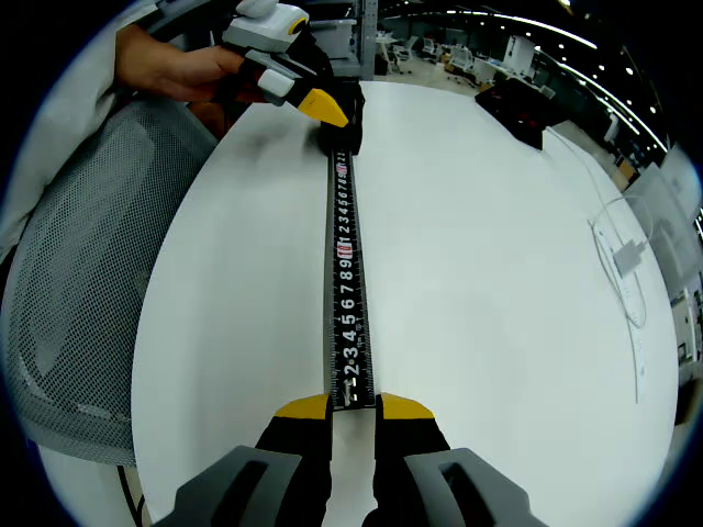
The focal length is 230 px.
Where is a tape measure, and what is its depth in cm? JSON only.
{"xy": [349, 368], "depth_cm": 12.0}
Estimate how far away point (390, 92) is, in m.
0.353
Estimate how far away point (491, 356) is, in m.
0.142
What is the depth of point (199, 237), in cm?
18.2
